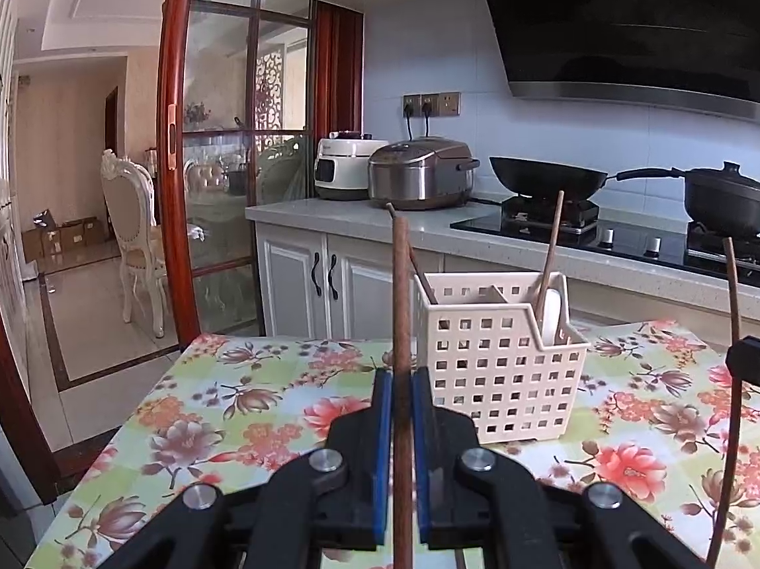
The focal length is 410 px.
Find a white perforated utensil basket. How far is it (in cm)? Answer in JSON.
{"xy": [494, 372], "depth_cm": 32.8}
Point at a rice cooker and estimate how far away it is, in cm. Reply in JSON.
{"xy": [339, 157], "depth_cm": 136.8}
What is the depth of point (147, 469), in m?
0.295
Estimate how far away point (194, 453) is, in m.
0.329
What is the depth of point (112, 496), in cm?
25.3
